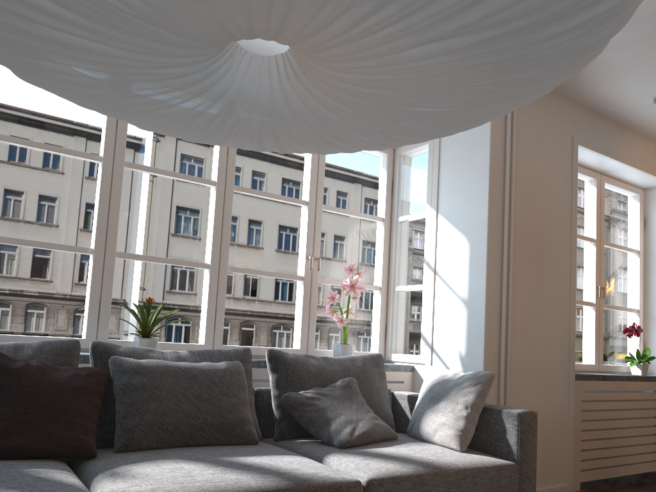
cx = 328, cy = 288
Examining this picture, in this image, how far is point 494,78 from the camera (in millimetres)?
1113

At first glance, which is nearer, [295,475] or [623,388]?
[295,475]

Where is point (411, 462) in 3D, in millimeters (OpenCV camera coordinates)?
(372, 775, 2519)

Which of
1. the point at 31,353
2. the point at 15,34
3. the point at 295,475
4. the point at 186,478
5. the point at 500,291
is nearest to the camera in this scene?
the point at 15,34

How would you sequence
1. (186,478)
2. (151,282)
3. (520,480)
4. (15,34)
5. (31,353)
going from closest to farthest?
(15,34) → (186,478) → (31,353) → (520,480) → (151,282)

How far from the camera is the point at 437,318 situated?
3.88 m

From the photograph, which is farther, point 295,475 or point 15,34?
point 295,475

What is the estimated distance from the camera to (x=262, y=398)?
3.07 meters

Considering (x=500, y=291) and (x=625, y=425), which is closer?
(x=500, y=291)

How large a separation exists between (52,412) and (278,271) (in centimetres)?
5128

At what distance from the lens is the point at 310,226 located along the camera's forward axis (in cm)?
396

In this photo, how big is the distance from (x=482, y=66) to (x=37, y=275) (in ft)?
190

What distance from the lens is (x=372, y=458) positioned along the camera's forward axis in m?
2.53

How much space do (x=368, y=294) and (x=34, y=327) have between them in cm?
3071

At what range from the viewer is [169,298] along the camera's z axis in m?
52.2

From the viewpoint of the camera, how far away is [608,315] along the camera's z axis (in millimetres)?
47915

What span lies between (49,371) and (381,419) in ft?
5.35

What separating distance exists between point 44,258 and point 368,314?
30441 mm

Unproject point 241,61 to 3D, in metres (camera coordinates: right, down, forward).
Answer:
(-0.18, -0.48, 1.20)

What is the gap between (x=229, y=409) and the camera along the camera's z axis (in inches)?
104

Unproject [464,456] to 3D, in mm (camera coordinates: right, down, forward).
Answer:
(657, 810, 2734)

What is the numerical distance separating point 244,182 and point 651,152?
5082 cm

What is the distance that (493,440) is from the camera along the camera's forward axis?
9.54ft
